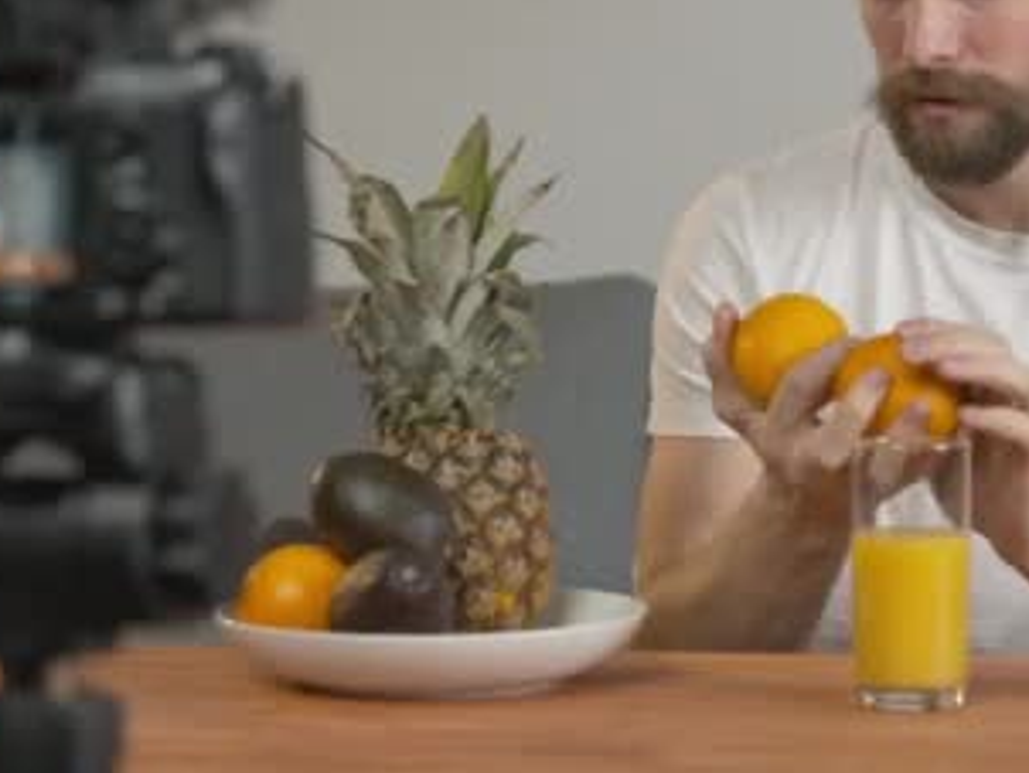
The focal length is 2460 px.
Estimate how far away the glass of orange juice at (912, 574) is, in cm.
138.3
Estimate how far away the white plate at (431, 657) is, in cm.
138.9
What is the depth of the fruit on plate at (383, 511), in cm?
141.5
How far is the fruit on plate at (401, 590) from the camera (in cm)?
139.3
